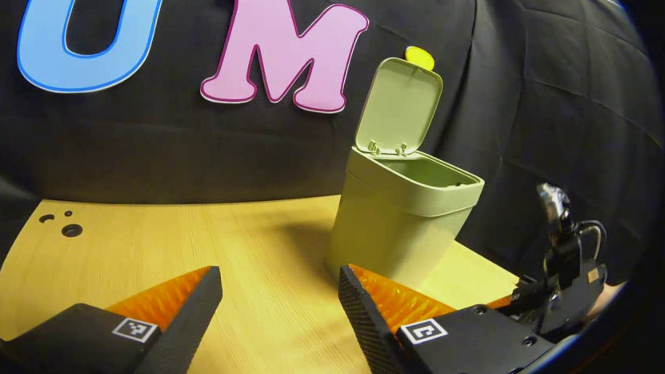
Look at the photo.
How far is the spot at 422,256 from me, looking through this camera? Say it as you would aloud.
Sixteen inches
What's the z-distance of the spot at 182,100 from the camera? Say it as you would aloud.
Fifteen inches
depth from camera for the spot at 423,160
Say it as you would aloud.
Twenty-one inches
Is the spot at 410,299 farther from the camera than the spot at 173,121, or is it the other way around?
The spot at 173,121
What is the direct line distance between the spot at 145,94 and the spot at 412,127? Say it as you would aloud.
Twenty-one inches
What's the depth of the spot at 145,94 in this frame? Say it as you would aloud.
Thirteen inches
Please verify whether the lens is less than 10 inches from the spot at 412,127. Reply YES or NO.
NO
